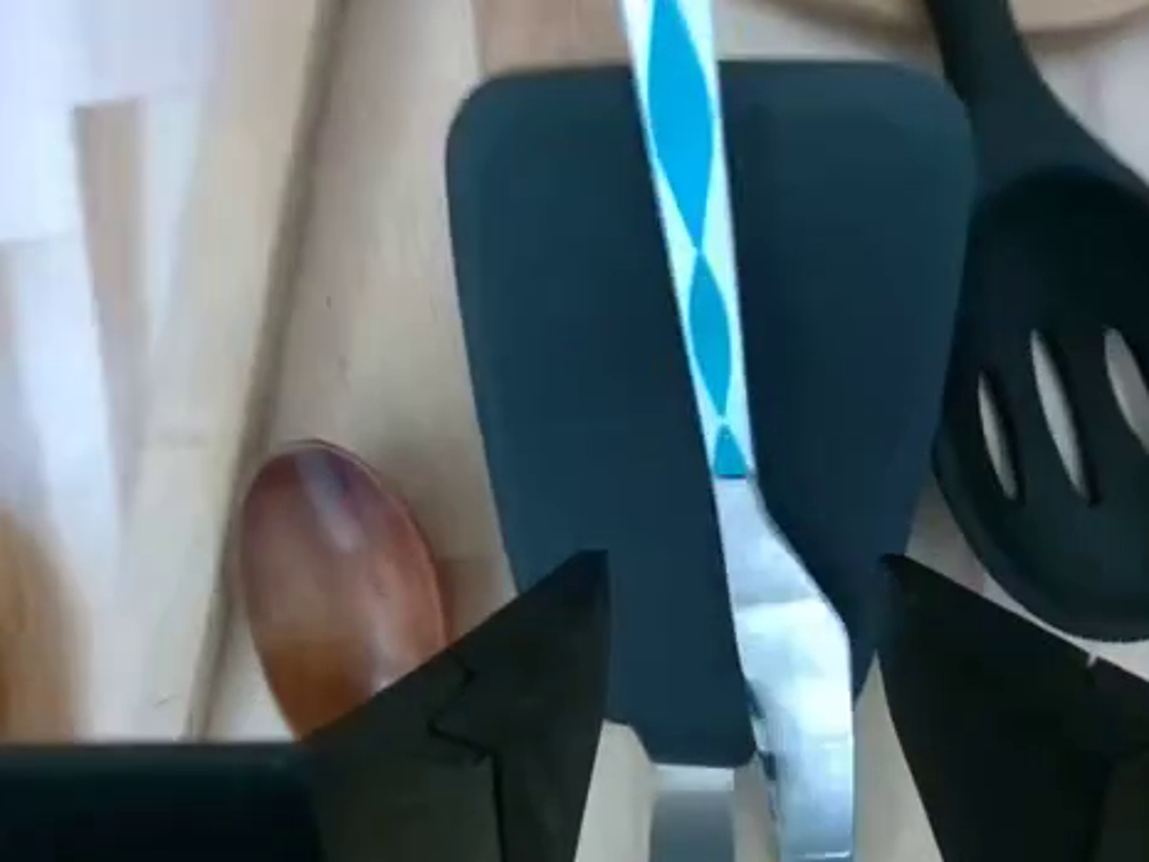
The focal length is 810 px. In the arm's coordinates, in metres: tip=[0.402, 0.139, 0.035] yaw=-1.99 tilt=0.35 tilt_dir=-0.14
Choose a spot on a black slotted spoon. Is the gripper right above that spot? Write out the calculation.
Black slotted spoon: at (1113, 423)
Spot straight below the gripper: (747, 559)
Error right in the image ≈ 0.064 m
Error up in the image ≈ 0.021 m
Image right, in the arm's axes = (cos(yaw), sin(yaw)) = (cos(-1.99), sin(-1.99)) = (-0.407, -0.913)
Image up, in the arm's axes = (-sin(yaw), cos(yaw)) = (0.913, -0.407)
Move = error right × image right + error up × image up = 0.064 × (-0.407, -0.913) + 0.021 × (0.913, -0.407) = (-0.007, -0.067) m
Target = tip + move = (0.402, 0.139) + (-0.007, -0.067) = (0.395, 0.072) m
Distance to move = √((-0.007)² + (-0.067)²) = 0.067 m
Lined up (within 0.02 m)? 0.067 ≥ 0.02, so no
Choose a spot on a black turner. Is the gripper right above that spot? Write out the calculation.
Black turner: at (594, 322)
Spot straight below the gripper: (747, 559)
Error right in the image ≈ -0.023 m
Error up in the image ≈ 0.037 m
Image right, in the arm's axes = (cos(yaw), sin(yaw)) = (cos(-1.99), sin(-1.99)) = (-0.407, -0.913)
Image up, in the arm's axes = (-sin(yaw), cos(yaw)) = (0.913, -0.407)
Move = error right × image right + error up × image up = -0.023 × (-0.407, -0.913) + 0.037 × (0.913, -0.407) = (0.043, 0.006) m
Target = tip + move = (0.402, 0.139) + (0.043, 0.006) = (0.445, 0.145) m
Distance to move = √(0.043² + 0.006²) = 0.043 m
Lined up (within 0.02 m)? 0.043 ≥ 0.02, so no
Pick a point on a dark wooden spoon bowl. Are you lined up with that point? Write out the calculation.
Dark wooden spoon bowl: at (347, 581)
Spot straight below the gripper: (747, 559)
Error right in the image ≈ -0.074 m
Error up in the image ≈ -0.008 m
Image right, in the arm's axes = (cos(yaw), sin(yaw)) = (cos(-1.99), sin(-1.99)) = (-0.407, -0.913)
Image up, in the arm's axes = (-sin(yaw), cos(yaw)) = (0.913, -0.407)
Move = error right × image right + error up × image up = -0.074 × (-0.407, -0.913) + (-0.008) × (0.913, -0.407) = (0.023, 0.071) m
Target = tip + move = (0.402, 0.139) + (0.023, 0.071) = (0.425, 0.210) m
Distance to move = √(0.023² + 0.071²) = 0.075 m
Lined up (within 0.02 m)? 0.075 ≥ 0.02, so no
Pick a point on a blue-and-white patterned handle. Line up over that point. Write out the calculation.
Blue-and-white patterned handle: at (693, 223)
Spot straight below the gripper: (747, 559)
Error right in the image ≈ -0.008 m
Error up in the image ≈ 0.049 m
Image right, in the arm's axes = (cos(yaw), sin(yaw)) = (cos(-1.99), sin(-1.99)) = (-0.407, -0.913)
Image up, in the arm's axes = (-sin(yaw), cos(yaw)) = (0.913, -0.407)
Move = error right × image right + error up × image up = -0.008 × (-0.407, -0.913) + 0.049 × (0.913, -0.407) = (0.048, -0.013) m
Target = tip + move = (0.402, 0.139) + (0.048, -0.013) = (0.450, 0.126) m
Distance to move = √(0.048² + (-0.013)²) = 0.050 m
Lined up to begin with (within 0.02 m)? 0.050 ≥ 0.02, so no
